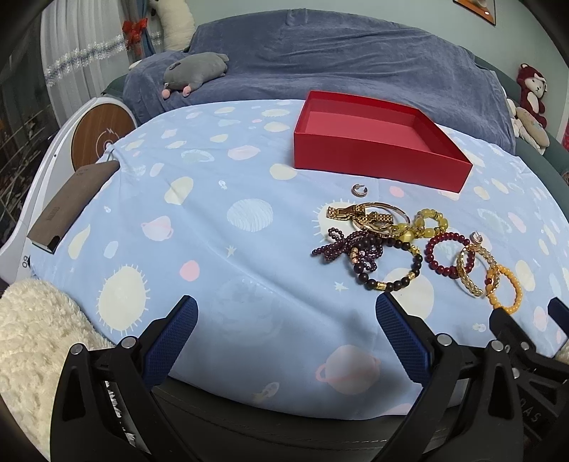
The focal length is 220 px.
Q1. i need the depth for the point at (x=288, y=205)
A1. about 8.7 in

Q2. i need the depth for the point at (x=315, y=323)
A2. about 5.5 in

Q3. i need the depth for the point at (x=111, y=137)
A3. about 29.7 in

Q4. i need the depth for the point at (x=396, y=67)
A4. about 34.6 in

